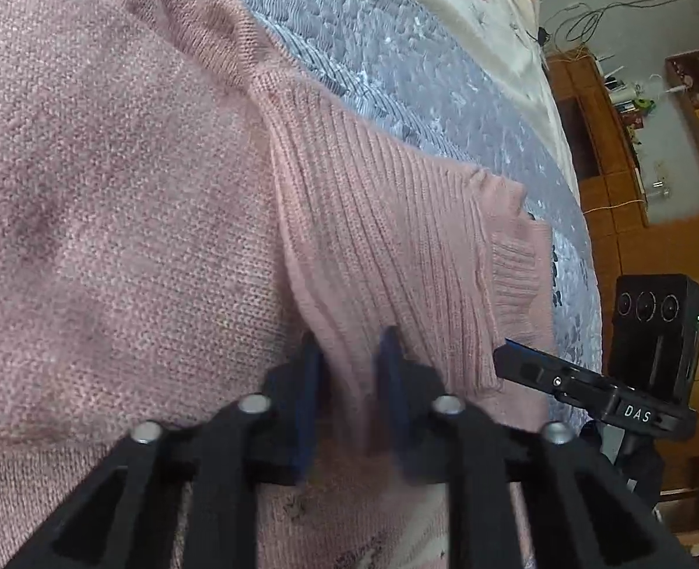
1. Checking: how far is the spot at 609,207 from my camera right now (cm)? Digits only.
139.6
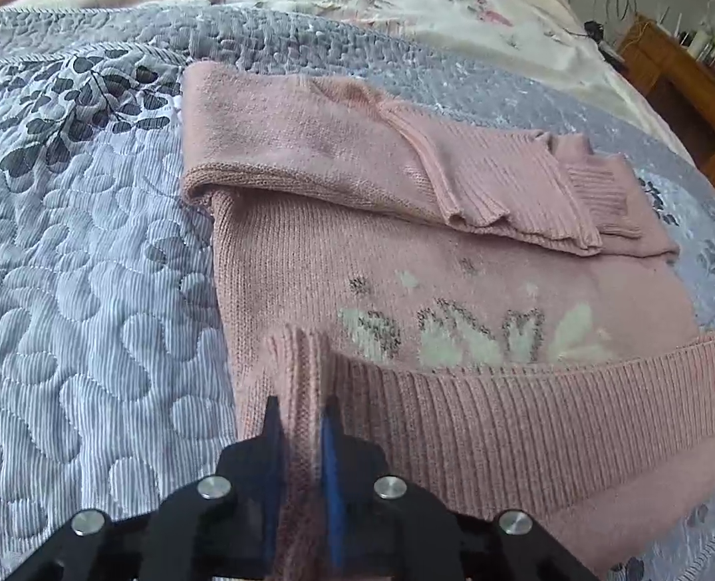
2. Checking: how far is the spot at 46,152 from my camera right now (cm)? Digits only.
19.9
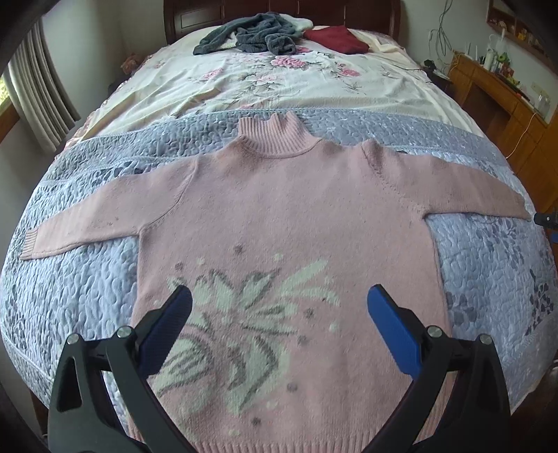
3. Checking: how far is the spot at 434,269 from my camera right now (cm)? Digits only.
23.9
